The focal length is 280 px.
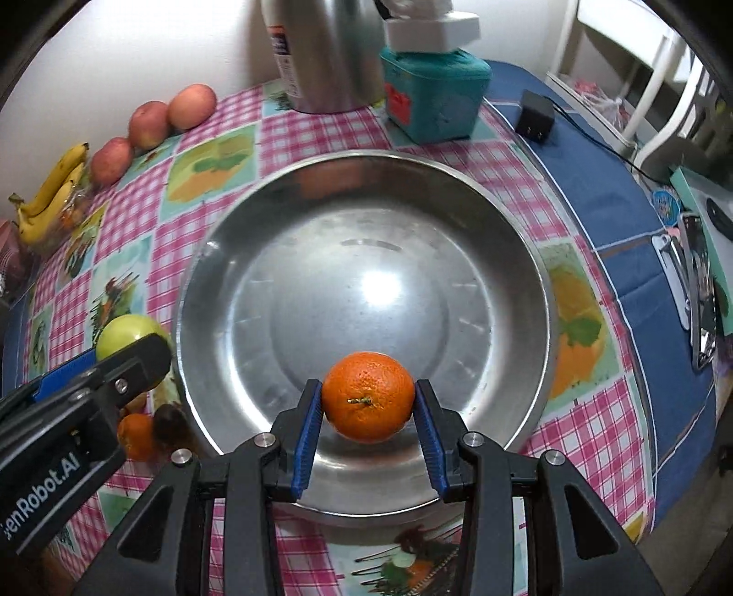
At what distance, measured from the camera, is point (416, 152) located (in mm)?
223

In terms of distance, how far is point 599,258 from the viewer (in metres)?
0.180

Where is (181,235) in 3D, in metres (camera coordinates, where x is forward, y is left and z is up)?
(0.212, 0.171, 0.074)

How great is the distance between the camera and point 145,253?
21.1 cm

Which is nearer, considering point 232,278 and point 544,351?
point 544,351

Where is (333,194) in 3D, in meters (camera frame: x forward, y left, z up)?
(0.196, 0.024, 0.091)

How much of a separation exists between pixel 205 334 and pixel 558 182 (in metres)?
0.333

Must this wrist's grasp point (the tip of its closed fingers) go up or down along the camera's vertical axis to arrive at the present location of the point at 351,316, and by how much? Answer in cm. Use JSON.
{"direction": "up", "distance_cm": 3.6}

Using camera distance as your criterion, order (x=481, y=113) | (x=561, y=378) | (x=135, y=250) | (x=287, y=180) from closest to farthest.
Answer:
1. (x=561, y=378)
2. (x=287, y=180)
3. (x=135, y=250)
4. (x=481, y=113)

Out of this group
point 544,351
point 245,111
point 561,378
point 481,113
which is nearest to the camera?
point 544,351

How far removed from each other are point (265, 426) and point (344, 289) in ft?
0.336

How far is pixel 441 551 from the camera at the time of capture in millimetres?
122

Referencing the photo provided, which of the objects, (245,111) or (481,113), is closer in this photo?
(481,113)

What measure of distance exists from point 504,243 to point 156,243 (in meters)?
0.300

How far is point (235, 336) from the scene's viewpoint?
0.177 meters

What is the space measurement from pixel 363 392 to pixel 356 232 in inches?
5.08

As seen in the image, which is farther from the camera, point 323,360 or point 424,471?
point 323,360

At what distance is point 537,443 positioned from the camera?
0.143m

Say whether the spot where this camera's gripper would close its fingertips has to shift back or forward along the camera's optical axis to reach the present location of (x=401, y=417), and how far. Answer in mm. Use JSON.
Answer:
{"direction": "back", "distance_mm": 25}

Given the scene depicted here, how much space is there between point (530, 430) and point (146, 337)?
0.184 m

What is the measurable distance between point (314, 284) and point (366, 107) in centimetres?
22.4

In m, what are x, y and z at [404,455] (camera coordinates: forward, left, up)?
(0.149, -0.023, -0.081)

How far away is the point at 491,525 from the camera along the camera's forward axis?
4.3 cm

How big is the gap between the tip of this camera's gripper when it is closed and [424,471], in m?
0.060

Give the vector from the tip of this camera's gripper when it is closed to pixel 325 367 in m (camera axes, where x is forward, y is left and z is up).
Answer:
(0.041, 0.026, 0.005)

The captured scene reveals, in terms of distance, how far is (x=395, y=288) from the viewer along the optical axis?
0.182 meters

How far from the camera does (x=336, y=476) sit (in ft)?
0.464
